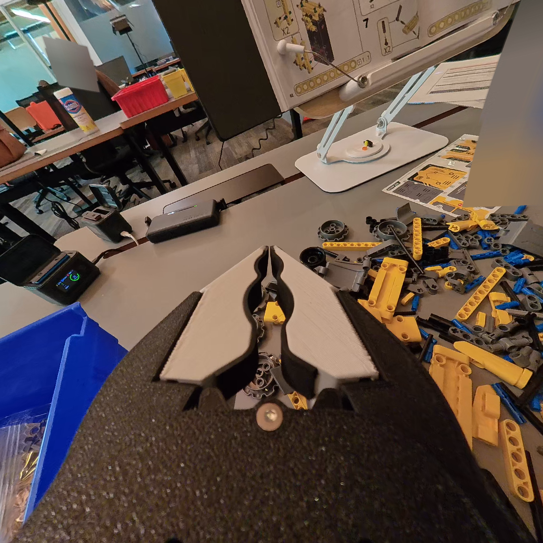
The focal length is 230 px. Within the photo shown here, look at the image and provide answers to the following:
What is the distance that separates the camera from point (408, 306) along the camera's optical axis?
0.216m

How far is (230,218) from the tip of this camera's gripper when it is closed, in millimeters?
270

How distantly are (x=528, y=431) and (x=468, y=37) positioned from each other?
1.291 feet

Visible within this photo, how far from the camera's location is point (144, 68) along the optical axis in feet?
11.846

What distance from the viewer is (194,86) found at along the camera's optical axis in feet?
0.712

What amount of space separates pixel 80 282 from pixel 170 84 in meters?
1.406

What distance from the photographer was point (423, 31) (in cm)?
25.8

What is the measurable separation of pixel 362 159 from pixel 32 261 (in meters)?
0.555

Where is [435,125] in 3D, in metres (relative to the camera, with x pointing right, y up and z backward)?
(0.304, 0.271, -0.423)

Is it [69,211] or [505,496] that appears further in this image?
[69,211]

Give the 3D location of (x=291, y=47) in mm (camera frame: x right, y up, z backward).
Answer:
(19, 216, -219)

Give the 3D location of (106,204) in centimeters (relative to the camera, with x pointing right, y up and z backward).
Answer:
(-33.4, 13.6, -46.2)

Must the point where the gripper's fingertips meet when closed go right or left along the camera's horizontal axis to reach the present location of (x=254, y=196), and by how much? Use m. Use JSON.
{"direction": "left", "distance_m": 0.033}

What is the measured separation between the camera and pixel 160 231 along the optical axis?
0.393 meters

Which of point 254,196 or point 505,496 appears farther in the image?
point 254,196

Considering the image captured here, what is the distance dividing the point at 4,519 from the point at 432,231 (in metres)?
0.447

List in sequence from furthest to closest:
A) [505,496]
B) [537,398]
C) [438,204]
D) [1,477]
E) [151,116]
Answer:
[151,116]
[438,204]
[1,477]
[537,398]
[505,496]

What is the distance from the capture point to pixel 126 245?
1.431ft

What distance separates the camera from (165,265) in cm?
36.1

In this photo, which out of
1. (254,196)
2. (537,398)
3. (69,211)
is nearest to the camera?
(537,398)

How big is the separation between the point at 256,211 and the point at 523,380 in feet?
1.167

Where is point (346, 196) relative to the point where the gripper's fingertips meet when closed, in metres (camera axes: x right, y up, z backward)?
(0.116, 0.103, -0.203)

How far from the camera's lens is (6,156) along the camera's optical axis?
4.623 feet

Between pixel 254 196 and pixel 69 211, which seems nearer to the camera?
pixel 254 196

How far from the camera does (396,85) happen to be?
2.611 meters

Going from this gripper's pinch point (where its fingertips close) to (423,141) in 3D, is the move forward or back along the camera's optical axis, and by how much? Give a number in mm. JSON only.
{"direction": "forward", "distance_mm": 239}

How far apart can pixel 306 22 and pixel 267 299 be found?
28.1cm
